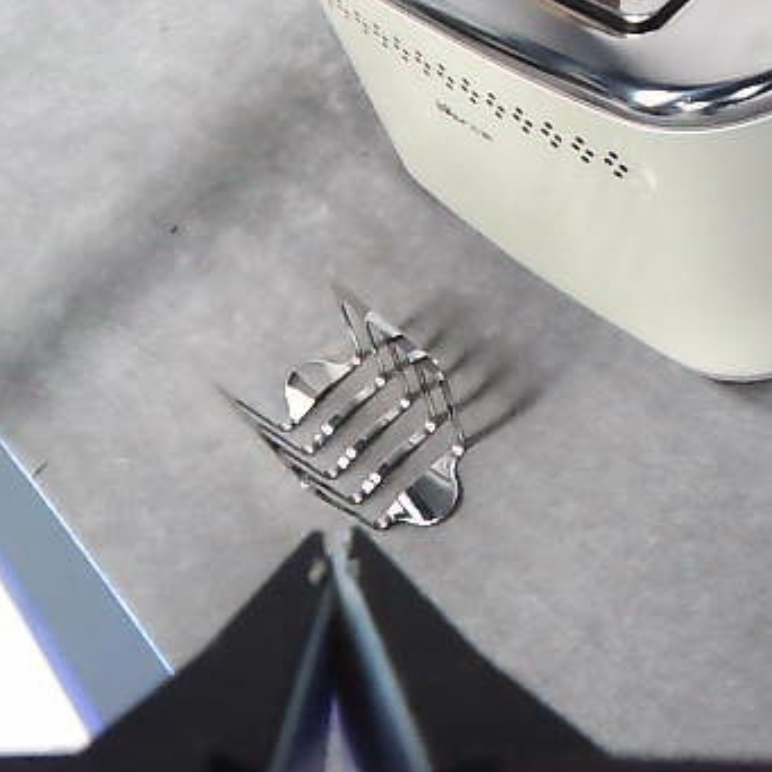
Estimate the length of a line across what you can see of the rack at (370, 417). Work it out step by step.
Physical size: about 8.7 cm
Edge pixels: (309, 485), (442, 360)
Apparent size = sqrt((442 - 309)^2 + (485 - 360)^2) = 183 px
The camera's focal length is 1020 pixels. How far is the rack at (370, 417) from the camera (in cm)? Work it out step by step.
Depth = focal length * physical size / apparent size = 1020 * 8.7 / 183 = 48.5 cm
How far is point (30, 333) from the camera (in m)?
0.600
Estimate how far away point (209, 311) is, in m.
0.557
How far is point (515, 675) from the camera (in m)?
0.402
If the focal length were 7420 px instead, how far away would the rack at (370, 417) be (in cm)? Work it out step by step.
Depth = focal length * physical size / apparent size = 7420 * 8.7 / 183 = 352.8 cm
